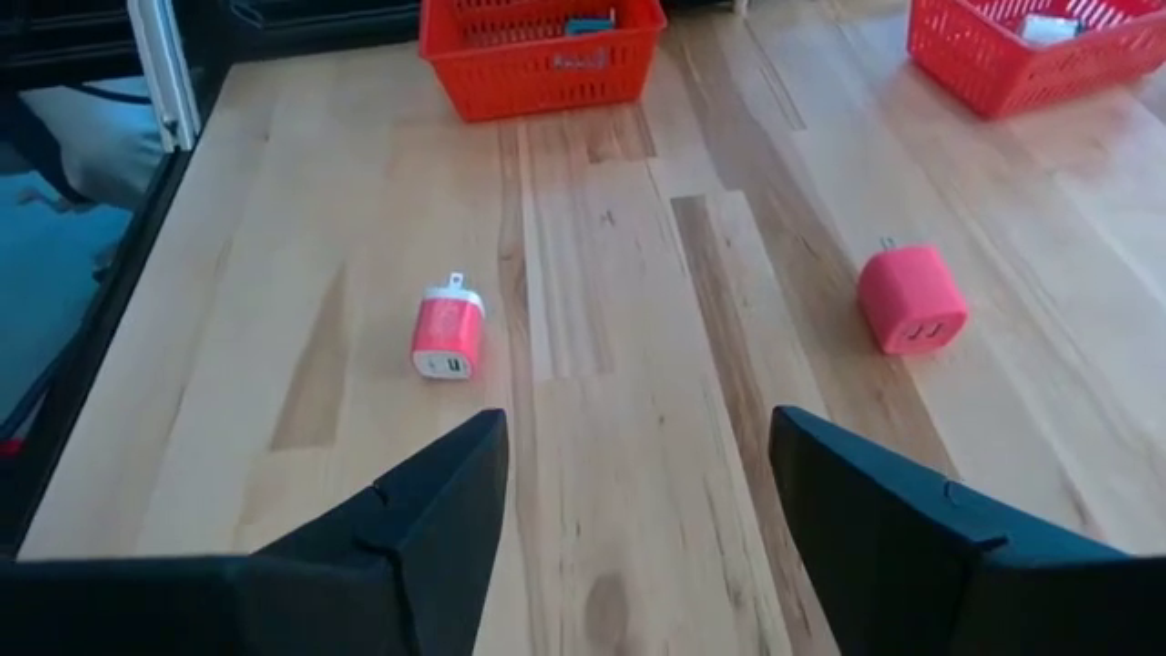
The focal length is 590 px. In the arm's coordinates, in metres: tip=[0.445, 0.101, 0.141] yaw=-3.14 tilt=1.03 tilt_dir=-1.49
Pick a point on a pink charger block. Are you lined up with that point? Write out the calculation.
Pink charger block: pixel (913, 303)
Where the gripper would land if it went straight down: (669, 612)
Offset right in the image ~ 0.117 m
Offset up in the image ~ 0.117 m
Image right, in the arm's axes = (cos(yaw), sin(yaw)) = (cos(-3.14), sin(-3.14)) = (-1.000, -0.002)
Image up, in the arm's axes = (-sin(yaw), cos(yaw)) = (0.002, -1.000)
Move = offset right * image right + offset up * image up = 0.117 * (-1.000, -0.002) + 0.117 * (0.002, -1.000) = (-0.117, -0.117) m
Goal = tip + move = (0.445, 0.101) + (-0.117, -0.117) = (0.328, -0.016) m
Distance to move = sqrt((-0.117)**2 + (-0.117)**2) = 0.165 m
Lined up (within 0.02 m)? 0.165 >= 0.02, so no
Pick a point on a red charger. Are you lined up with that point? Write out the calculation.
Red charger: pixel (447, 334)
Where the gripper would land if it went straight down: (669, 612)
Offset right in the image ~ -0.093 m
Offset up in the image ~ 0.112 m
Image right, in the arm's axes = (cos(yaw), sin(yaw)) = (cos(-3.14), sin(-3.14)) = (-1.000, -0.002)
Image up, in the arm's axes = (-sin(yaw), cos(yaw)) = (0.002, -1.000)
Move = offset right * image right + offset up * image up = -0.093 * (-1.000, -0.002) + 0.112 * (0.002, -1.000) = (0.093, -0.112) m
Goal = tip + move = (0.445, 0.101) + (0.093, -0.112) = (0.538, -0.011) m
Distance to move = sqrt(0.093**2 + (-0.112)**2) = 0.146 m
Lined up (within 0.02 m)? 0.146 >= 0.02, so no
